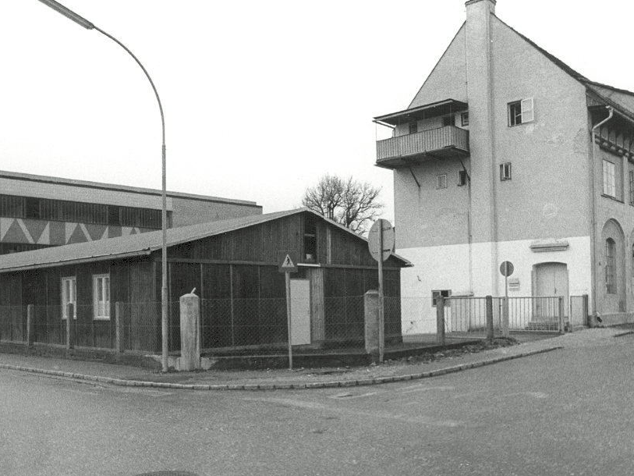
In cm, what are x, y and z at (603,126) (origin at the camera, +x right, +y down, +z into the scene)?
(1194, -464, 3094)

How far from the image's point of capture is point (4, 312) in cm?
2716

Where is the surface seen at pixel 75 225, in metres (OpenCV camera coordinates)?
(-18.25, -0.91, 55.05)

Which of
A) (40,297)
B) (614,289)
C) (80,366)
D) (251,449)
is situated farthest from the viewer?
(614,289)

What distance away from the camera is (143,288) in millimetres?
20042

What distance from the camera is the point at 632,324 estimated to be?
101 feet

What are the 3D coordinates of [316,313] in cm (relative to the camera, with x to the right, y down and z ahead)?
(-3, 235, 2300)

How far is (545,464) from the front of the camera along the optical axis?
7147 millimetres

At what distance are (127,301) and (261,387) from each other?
24.6 ft

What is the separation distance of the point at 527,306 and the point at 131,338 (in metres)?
16.1

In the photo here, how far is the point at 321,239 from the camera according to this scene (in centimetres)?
2382

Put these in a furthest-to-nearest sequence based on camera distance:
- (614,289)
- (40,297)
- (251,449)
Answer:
(614,289) → (40,297) → (251,449)

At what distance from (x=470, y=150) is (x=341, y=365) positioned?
730 inches

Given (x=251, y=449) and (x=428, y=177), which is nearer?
(x=251, y=449)

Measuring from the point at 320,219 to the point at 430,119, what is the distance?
539 inches

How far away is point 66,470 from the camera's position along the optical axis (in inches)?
284

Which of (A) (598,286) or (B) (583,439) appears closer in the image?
(B) (583,439)

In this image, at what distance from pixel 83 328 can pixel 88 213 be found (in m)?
35.9

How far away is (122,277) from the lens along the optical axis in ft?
68.5

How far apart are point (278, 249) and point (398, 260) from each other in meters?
5.39

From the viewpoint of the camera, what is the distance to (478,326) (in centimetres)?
2797

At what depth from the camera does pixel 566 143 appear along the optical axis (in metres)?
30.3

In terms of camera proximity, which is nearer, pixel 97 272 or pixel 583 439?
pixel 583 439
